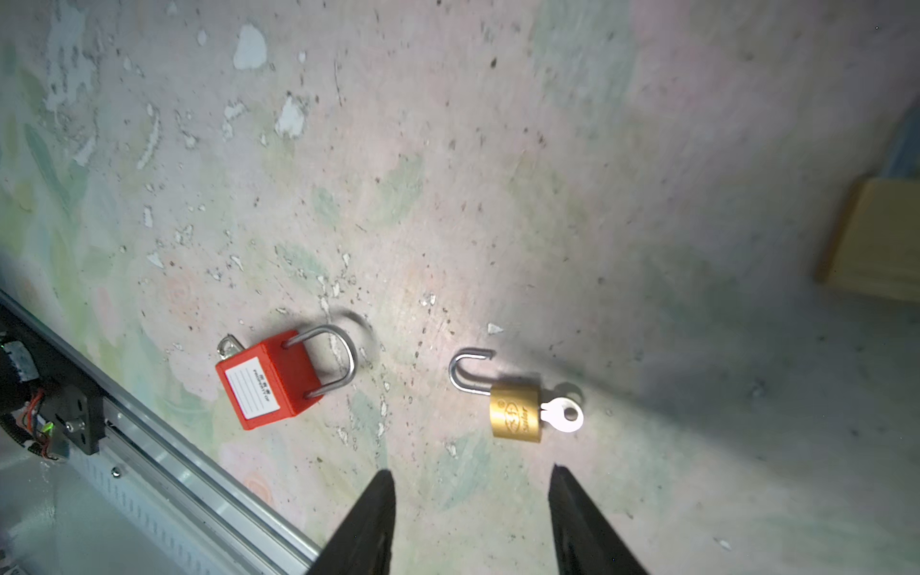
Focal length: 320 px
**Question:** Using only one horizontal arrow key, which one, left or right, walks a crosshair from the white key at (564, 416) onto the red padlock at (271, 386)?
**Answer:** left

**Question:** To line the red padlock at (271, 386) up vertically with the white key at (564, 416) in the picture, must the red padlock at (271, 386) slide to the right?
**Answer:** yes

